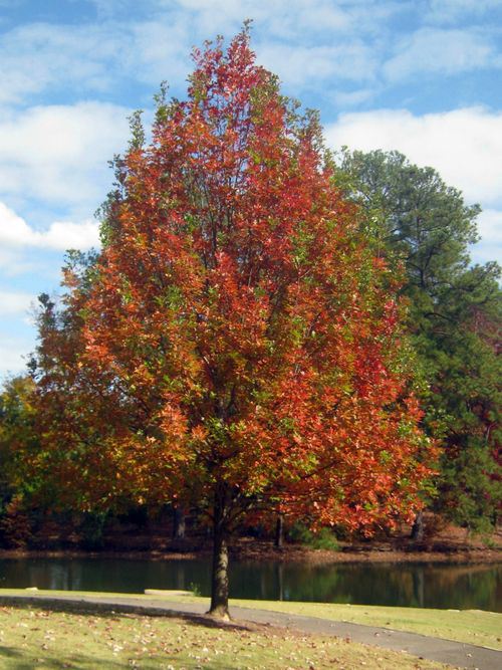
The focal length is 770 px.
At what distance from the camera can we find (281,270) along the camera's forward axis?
1486cm

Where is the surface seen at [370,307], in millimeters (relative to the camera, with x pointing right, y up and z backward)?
(2356, 532, -15055)

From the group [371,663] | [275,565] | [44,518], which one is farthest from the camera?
[44,518]

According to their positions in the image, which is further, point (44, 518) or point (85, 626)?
point (44, 518)

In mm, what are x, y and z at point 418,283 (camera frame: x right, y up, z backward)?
(9436, 2890, -43281)

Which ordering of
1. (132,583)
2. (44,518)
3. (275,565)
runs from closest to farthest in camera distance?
(132,583), (275,565), (44,518)

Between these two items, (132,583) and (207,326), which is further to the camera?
(132,583)

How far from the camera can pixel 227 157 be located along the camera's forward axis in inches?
584

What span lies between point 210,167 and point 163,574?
25.6 m

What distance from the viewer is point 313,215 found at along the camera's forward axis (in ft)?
48.6

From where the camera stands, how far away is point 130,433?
44.8 feet

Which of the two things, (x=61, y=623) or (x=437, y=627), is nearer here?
(x=61, y=623)

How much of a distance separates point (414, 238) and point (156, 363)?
105 feet

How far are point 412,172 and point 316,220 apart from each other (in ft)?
99.9

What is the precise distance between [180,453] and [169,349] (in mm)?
1801

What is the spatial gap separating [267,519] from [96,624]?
13.5ft

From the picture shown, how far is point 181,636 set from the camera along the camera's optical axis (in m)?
12.7

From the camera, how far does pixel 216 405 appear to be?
47.4 feet

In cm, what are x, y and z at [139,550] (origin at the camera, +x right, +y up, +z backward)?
(-677, -1306, -4638)

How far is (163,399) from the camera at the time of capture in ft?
44.0

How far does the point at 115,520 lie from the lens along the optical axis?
51.3m

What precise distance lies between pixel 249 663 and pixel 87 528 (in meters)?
38.6

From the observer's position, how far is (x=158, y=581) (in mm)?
32469
